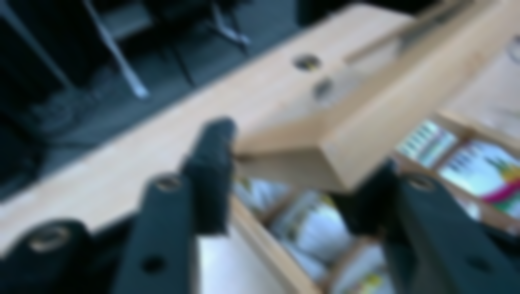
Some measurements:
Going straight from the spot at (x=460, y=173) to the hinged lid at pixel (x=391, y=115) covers 208 mm.
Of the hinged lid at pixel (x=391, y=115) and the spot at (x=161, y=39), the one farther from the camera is the spot at (x=161, y=39).
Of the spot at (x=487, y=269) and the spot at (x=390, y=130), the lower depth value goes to the spot at (x=487, y=269).
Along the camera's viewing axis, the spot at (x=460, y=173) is 225 mm out.
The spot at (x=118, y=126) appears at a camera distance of 1505 mm.
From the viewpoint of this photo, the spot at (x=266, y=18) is 2140 mm away.
